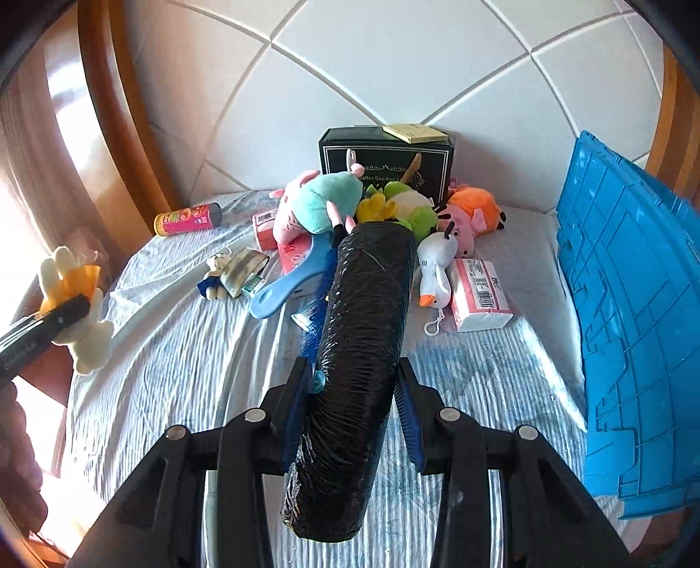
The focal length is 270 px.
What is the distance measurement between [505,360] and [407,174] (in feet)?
1.32

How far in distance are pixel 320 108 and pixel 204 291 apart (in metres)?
0.50

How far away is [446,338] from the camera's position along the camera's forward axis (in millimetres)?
400

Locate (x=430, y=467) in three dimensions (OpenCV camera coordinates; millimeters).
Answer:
(23, 49, 63)

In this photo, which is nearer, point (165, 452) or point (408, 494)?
point (165, 452)

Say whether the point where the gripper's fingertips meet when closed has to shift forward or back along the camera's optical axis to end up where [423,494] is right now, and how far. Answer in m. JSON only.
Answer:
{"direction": "forward", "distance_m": 0.133}

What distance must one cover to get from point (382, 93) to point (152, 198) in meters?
0.77

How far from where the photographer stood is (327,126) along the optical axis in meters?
0.57

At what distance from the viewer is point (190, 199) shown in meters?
0.81

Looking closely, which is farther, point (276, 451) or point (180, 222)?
point (180, 222)

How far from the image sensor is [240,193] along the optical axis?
0.74 meters

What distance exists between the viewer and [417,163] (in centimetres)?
48.8

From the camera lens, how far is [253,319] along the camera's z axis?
0.45 m

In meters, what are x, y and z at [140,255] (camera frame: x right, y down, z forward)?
(-0.616, -0.120, 0.613)

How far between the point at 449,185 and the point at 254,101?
534mm

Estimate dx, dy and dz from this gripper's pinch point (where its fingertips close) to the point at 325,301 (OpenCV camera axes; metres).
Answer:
(-0.034, -0.029, 0.251)

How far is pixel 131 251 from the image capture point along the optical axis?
85.5 centimetres

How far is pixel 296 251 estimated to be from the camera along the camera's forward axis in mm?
471

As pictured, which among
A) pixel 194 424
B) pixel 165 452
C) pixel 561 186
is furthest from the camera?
pixel 561 186

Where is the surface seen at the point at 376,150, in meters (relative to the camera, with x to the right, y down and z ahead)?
(0.056, -0.296, 0.490)

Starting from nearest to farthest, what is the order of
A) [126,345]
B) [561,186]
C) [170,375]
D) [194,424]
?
[194,424]
[170,375]
[126,345]
[561,186]

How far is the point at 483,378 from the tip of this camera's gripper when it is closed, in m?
0.31

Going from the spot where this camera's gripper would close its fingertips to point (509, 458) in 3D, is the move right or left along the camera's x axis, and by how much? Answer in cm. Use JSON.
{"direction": "right", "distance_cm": 4.8}

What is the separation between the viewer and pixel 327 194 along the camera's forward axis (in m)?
0.35

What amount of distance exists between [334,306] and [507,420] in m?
0.34

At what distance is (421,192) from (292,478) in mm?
583

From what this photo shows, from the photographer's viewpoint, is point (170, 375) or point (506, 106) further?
point (506, 106)
